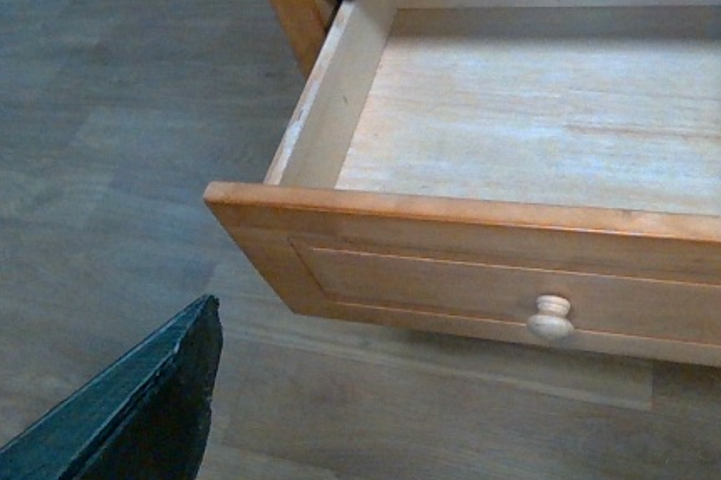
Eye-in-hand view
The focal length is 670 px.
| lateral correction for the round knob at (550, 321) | right |
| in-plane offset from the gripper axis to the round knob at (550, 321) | 0.055m right and 0.176m down |
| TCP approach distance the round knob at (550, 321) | 0.184m |
